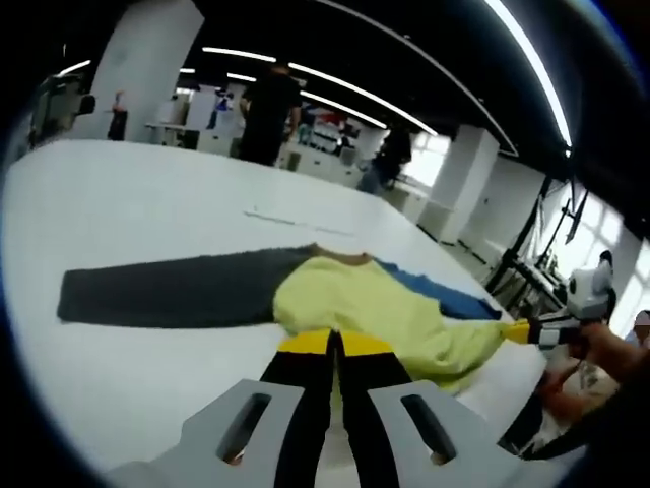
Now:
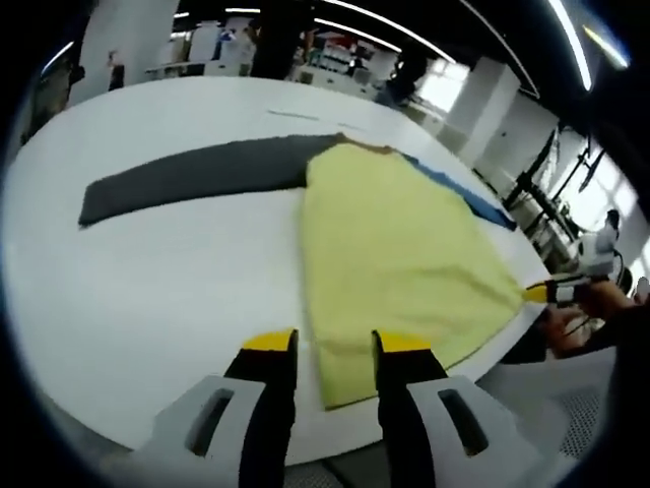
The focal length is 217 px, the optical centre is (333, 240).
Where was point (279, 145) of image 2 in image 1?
[249, 263]
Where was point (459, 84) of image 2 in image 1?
[441, 157]
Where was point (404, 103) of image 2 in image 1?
[390, 184]
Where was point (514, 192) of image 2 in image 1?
[499, 272]
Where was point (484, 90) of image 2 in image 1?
[466, 159]
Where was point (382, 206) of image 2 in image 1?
hidden
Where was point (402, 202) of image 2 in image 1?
[373, 329]
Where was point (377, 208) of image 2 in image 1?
hidden
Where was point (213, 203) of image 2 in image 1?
[181, 335]
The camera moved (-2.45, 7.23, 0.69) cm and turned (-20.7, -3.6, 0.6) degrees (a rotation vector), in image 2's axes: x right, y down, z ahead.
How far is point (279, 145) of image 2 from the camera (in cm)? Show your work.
Match in image 1: (249, 263)
Lens distortion: too large to triangulate
Estimated depth ≈ 32.0 cm
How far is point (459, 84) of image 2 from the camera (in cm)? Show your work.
Match in image 1: (441, 157)
Lens distortion: too large to triangulate
Estimated depth ≈ 334.7 cm
